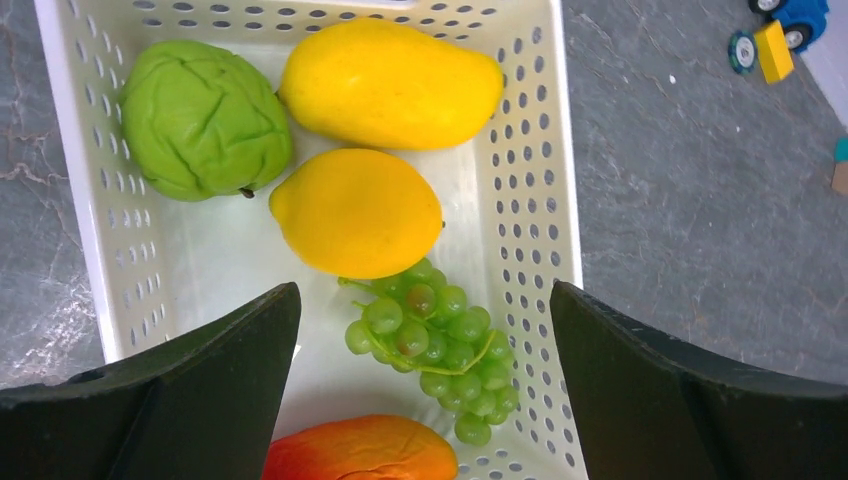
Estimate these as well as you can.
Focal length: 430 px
- is the green vegetable left or right of the mango in this picture?
- Left.
- Relative to the gripper's fingertips, which is farther away, the grapes or the lemon?
- The grapes.
- Along the image's horizontal axis, which side of the basket located at column 565, row 200 do the jaws fall on?
- Left.
- Tell me whether the green vegetable needs to go down or up in the image to reach the basket located at column 565, row 200.
- Down.
- Hey, in this wrist-cam shot, is the basket located at column 565, row 200 down or up from the mango?
- Down.
